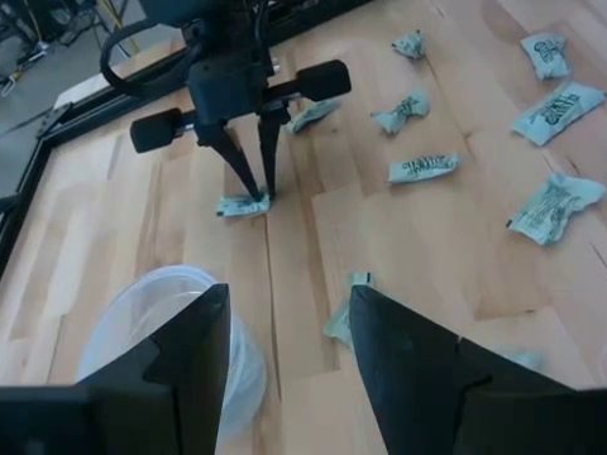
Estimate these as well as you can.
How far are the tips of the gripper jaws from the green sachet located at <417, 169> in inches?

around 9.8 inches

